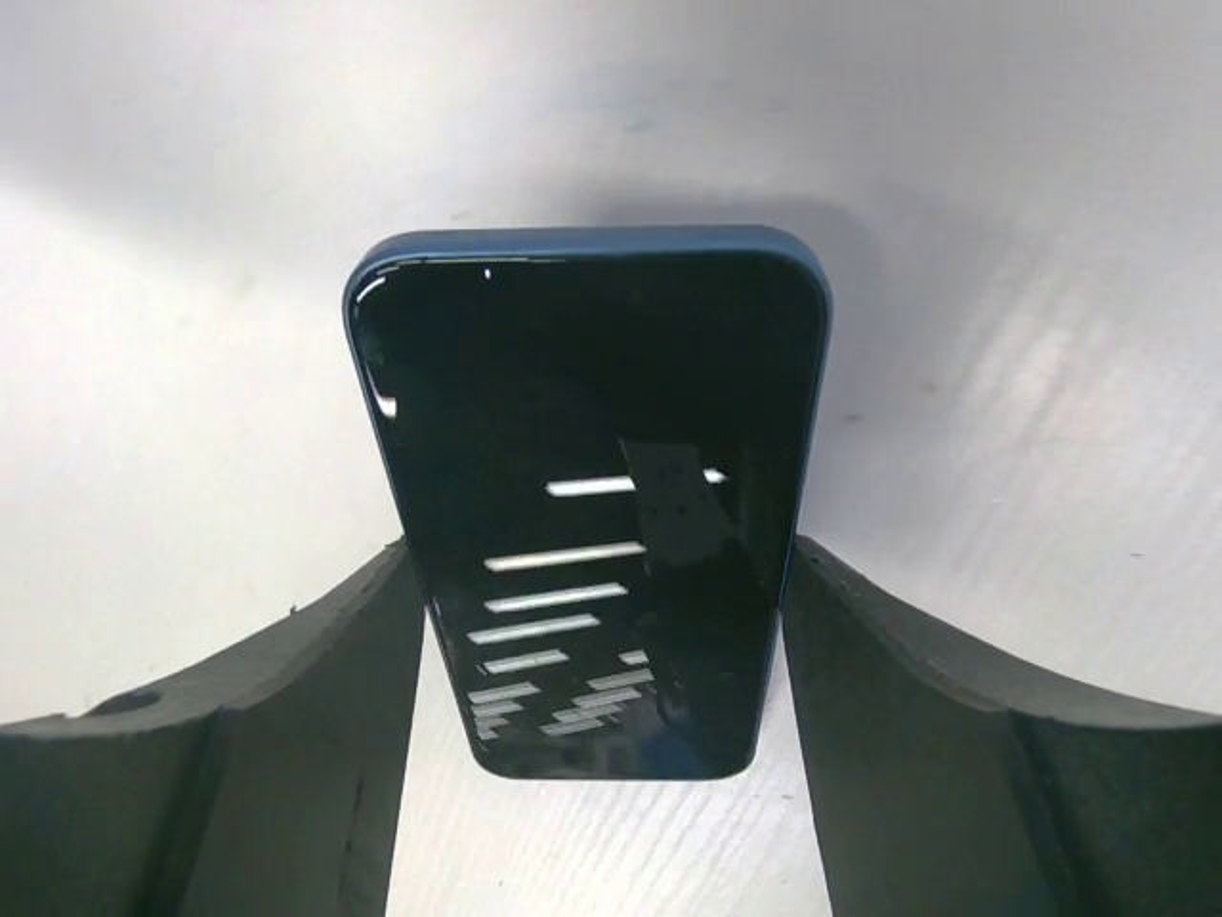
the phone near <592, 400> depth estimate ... 117 mm
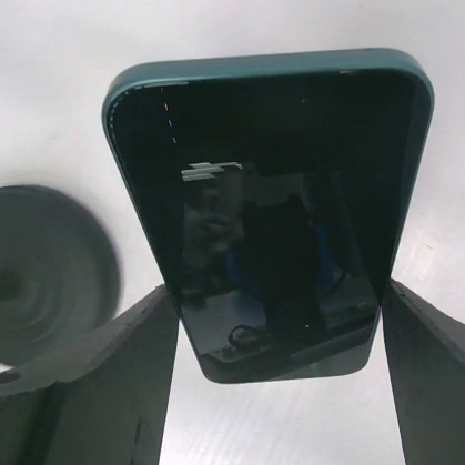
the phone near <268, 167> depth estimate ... 101 mm
